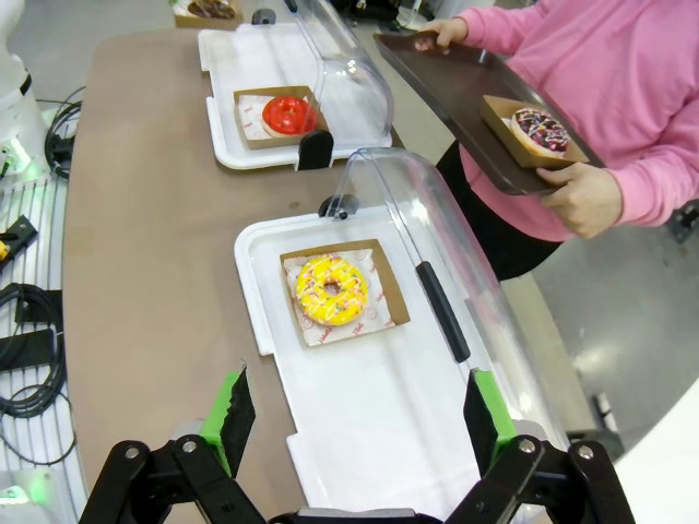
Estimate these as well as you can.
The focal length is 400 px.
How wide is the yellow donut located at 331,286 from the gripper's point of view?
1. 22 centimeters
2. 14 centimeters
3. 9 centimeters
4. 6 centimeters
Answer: 3. 9 centimeters
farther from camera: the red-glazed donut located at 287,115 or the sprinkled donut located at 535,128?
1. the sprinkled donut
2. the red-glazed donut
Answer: 2. the red-glazed donut
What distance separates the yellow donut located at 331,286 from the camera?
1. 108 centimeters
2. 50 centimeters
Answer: 2. 50 centimeters
